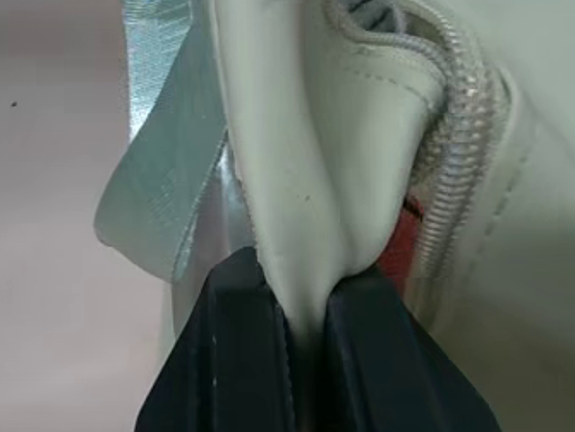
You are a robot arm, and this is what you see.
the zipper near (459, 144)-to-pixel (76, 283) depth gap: 0.14 m
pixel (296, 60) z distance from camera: 0.08 m
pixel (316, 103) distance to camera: 0.09 m
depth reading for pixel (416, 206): 0.10 m
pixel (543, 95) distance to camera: 0.10 m
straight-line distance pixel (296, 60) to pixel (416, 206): 0.03 m
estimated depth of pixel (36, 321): 0.22 m
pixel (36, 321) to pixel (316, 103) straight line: 0.17 m
